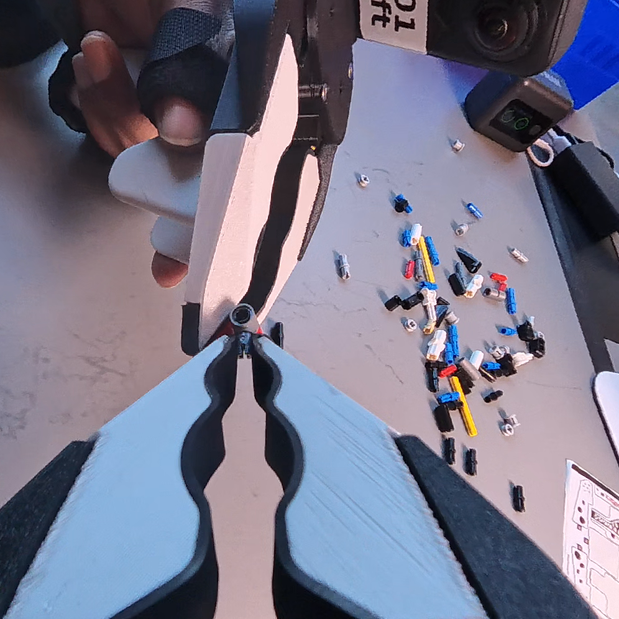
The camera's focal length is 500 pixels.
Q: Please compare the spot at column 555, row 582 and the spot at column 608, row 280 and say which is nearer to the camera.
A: The spot at column 555, row 582.
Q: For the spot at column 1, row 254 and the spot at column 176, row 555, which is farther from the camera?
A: The spot at column 1, row 254.
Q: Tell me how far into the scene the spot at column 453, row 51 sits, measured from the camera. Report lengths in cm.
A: 22.2 cm.
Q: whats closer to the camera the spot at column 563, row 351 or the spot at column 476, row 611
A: The spot at column 476, row 611.
